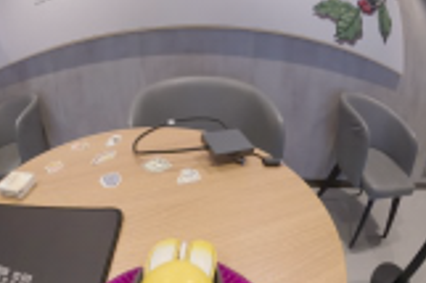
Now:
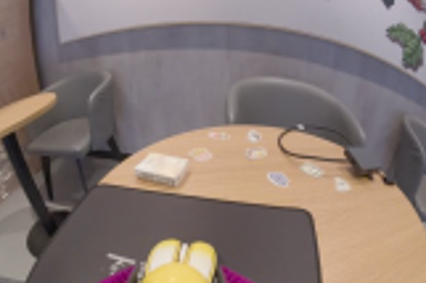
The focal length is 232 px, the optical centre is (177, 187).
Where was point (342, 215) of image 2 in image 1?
[170, 209]
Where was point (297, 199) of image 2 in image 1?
[119, 198]
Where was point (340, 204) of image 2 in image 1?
[172, 198]
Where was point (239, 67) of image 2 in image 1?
[154, 72]
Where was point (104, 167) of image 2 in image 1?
hidden
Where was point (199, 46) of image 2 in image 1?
[114, 57]
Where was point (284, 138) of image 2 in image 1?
[145, 137]
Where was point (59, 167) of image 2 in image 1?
hidden
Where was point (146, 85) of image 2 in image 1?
[70, 102]
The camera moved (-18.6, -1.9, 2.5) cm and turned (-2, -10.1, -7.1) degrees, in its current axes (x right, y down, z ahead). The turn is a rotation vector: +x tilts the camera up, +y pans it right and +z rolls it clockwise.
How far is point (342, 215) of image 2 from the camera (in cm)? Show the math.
In image 1: (170, 209)
Lens distortion: too large to triangulate
Estimated depth ≈ 25.3 cm
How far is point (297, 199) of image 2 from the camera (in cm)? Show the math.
In image 1: (119, 198)
Lens distortion: too large to triangulate
Estimated depth ≈ 28.4 cm
